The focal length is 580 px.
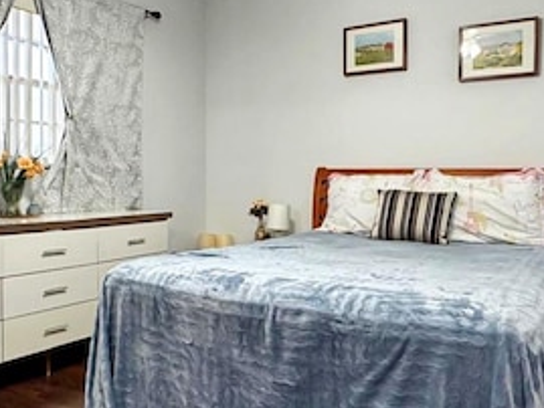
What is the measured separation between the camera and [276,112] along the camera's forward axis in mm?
4482

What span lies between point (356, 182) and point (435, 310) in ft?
7.31

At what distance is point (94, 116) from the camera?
12.6 feet

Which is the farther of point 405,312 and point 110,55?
point 110,55

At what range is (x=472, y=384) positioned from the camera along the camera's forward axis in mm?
1484

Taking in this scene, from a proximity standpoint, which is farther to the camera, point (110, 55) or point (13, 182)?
point (110, 55)

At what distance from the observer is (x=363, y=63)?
412cm

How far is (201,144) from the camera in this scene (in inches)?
189

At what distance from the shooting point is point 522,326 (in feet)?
4.91

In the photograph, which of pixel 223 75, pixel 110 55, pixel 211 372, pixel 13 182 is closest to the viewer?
pixel 211 372

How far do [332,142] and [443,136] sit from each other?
0.77m

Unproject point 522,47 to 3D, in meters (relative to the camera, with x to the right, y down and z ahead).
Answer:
(1.46, -0.90, 3.59)

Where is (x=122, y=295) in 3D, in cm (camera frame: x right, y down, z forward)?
(-57, 35, 215)

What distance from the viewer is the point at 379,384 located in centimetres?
162

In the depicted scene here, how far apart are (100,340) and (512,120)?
2750 millimetres

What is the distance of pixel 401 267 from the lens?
2318mm

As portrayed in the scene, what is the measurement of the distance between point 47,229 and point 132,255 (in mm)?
691

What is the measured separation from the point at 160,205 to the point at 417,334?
3108 mm

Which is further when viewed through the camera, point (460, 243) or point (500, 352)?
point (460, 243)

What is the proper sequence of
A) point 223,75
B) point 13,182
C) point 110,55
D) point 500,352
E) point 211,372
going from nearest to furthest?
1. point 500,352
2. point 211,372
3. point 13,182
4. point 110,55
5. point 223,75

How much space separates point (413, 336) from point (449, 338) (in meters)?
0.10

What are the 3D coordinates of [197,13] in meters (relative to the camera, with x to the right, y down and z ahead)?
(-0.61, -1.52, 4.79)

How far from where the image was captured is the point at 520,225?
10.6 feet
